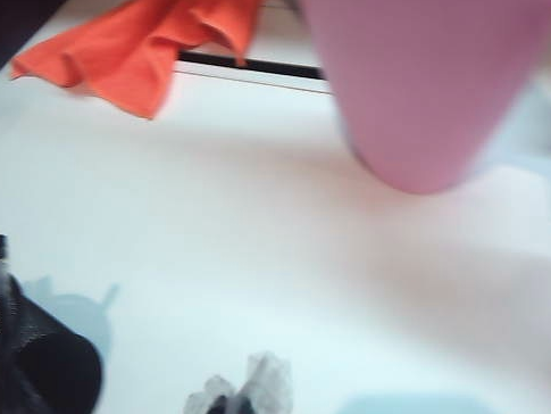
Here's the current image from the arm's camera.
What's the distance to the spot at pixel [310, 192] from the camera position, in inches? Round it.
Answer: Estimated at 15in.
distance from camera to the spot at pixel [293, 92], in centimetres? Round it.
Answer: It's 45cm away.
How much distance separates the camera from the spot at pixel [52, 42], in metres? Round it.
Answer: Approximately 0.55m.
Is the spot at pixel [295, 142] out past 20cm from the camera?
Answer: yes
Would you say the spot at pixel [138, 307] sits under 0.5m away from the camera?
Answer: yes
